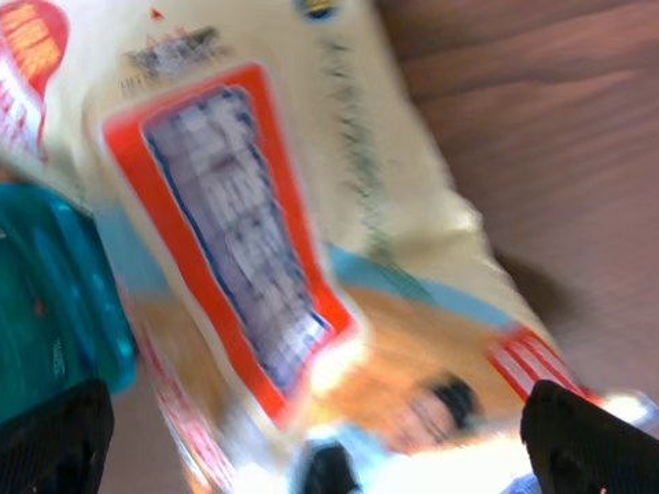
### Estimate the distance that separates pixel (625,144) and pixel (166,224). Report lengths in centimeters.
14.9 cm

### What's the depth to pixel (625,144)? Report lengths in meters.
0.152 m

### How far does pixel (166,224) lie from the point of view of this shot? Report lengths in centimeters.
9.7 cm

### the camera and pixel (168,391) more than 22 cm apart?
no

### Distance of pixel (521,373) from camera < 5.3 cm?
no

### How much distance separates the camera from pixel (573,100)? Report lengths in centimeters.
15.1 cm

